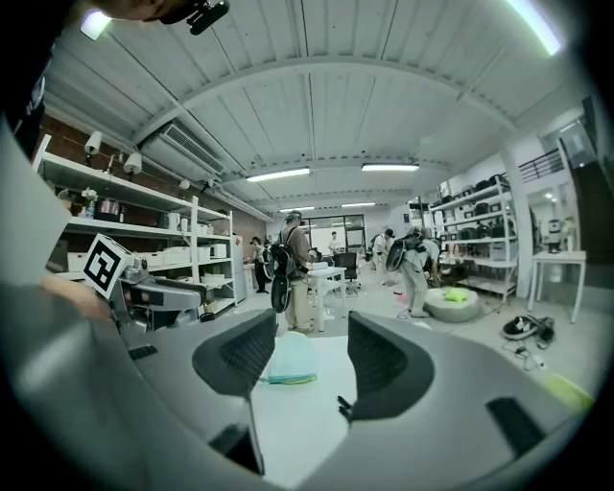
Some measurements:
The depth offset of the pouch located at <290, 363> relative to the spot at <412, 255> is -1.4 m.
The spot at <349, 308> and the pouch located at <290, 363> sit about 2.4 m from each other.
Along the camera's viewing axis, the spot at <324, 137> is 2.1 m out.
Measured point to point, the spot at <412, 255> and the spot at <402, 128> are 2.0 m apart.
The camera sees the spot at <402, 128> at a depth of 1.7 m.
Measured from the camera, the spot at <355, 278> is 3.0 m away.
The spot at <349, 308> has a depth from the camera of 2.4 m.
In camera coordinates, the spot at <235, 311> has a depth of 2.5 m.
